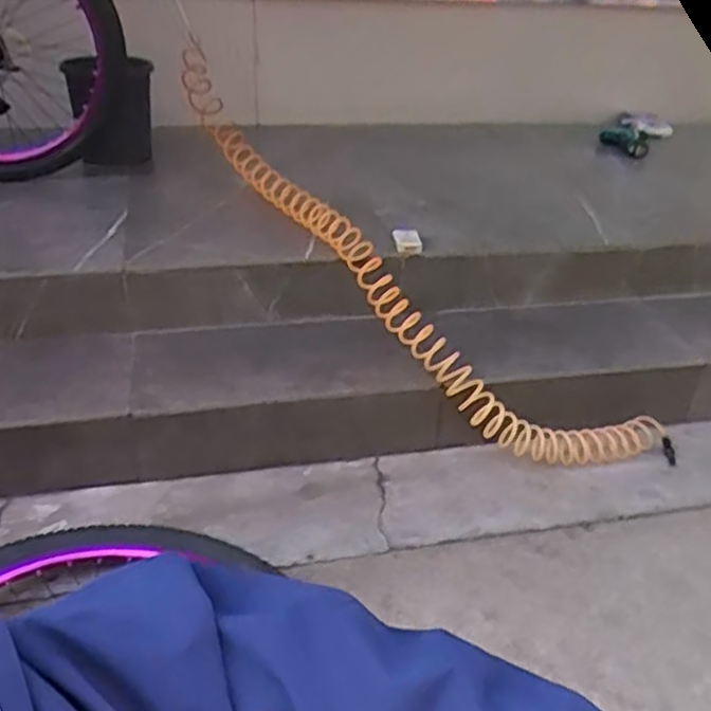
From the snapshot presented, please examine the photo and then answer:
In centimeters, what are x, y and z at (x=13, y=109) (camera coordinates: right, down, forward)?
(-82.1, -59.0, 181.6)

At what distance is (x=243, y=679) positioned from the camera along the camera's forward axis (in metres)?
0.30

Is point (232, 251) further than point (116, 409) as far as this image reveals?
Yes

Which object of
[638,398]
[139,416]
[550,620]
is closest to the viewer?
[550,620]

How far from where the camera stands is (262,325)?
1.64 m

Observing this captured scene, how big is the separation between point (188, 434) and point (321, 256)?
476mm

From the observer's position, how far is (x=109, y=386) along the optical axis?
1404mm

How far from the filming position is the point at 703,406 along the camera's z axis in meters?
1.61

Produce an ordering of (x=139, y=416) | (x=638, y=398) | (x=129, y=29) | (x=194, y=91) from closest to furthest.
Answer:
(x=139, y=416), (x=638, y=398), (x=129, y=29), (x=194, y=91)

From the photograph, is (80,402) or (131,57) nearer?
(80,402)

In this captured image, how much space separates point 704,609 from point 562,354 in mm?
536

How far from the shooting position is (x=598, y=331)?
63.41 inches

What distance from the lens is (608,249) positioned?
66.34 inches

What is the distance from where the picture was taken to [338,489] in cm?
141.1

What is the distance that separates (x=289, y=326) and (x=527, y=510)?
0.64 m

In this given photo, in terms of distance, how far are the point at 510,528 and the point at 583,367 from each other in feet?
1.19

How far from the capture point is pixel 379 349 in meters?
1.54

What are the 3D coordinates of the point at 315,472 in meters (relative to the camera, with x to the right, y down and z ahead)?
(-0.076, 0.225, 1.459)

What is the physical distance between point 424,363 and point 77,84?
1034mm

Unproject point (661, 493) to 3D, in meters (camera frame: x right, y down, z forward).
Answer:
(0.573, 0.258, 1.418)

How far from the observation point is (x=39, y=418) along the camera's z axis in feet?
4.35

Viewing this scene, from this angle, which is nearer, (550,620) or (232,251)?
(550,620)

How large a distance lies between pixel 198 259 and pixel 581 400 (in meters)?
0.84
